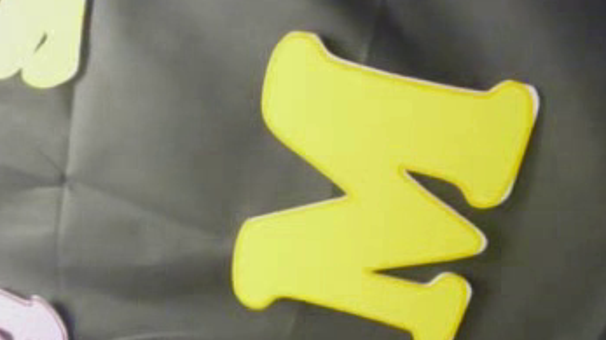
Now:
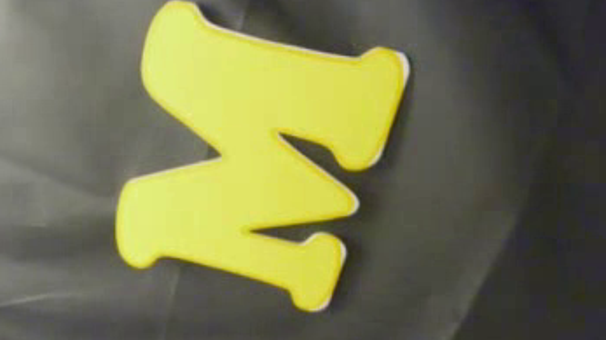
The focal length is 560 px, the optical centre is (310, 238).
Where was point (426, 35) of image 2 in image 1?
[553, 66]
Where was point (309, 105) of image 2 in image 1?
[437, 141]
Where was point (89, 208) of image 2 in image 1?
[204, 247]
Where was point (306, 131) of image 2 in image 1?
[434, 168]
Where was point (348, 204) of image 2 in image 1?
[476, 243]
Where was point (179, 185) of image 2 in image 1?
[300, 225]
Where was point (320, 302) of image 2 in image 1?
out of view
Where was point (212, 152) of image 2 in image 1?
[335, 190]
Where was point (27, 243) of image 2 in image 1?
[135, 282]
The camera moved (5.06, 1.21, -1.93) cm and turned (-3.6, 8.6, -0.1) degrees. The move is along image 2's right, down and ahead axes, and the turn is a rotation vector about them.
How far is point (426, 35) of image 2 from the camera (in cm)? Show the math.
In image 1: (553, 66)
Lens distortion: too large to triangulate
Estimated depth ≈ 57.5 cm
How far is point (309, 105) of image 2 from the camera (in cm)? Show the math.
In image 1: (437, 141)
Lens distortion: too large to triangulate
Estimated depth ≈ 61.4 cm
